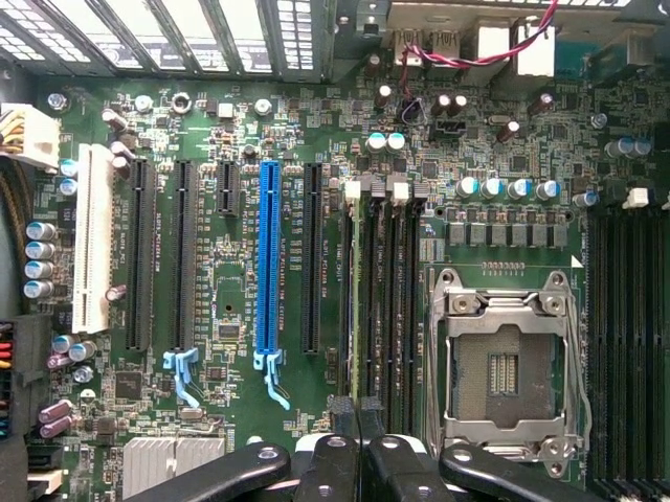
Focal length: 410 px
Query: camera to the empty processor socket at (503,366) distance pls
Use mm.
Result: 204 mm
Query: From where this photo was taken, how far away is pixel (463,332)? Use mm.
Result: 199 mm
Query: I need the actual distance from pixel (560,242) to pixel (298,226), not the on-screen one. Use mm.
Result: 131 mm
Query: Is pixel (455,420) more distant from the camera than 98 mm? True or false?
Result: True
